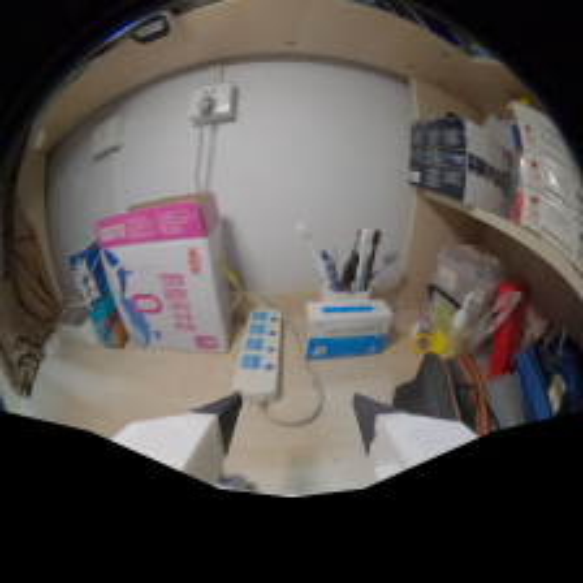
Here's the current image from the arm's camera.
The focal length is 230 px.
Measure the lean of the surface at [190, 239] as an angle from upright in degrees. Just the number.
2
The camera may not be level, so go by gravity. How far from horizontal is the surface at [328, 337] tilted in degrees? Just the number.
89
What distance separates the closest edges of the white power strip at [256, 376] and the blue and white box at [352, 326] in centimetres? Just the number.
5
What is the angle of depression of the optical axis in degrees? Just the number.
31
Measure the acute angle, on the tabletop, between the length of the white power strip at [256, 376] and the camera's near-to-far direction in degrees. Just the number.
1
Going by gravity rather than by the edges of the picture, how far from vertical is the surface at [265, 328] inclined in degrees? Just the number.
88
